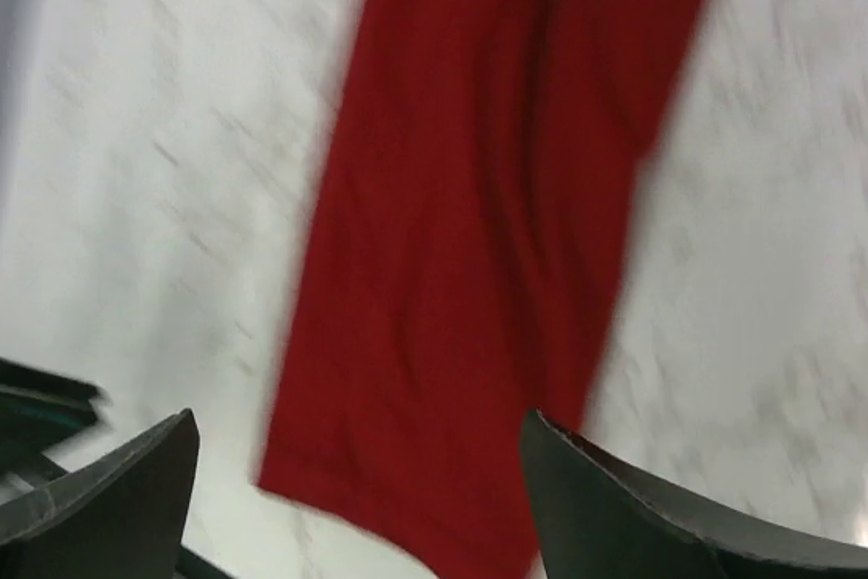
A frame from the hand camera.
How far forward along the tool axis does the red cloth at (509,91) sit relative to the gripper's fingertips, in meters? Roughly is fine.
Estimated 0.22 meters.
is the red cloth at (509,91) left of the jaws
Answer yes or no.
No.
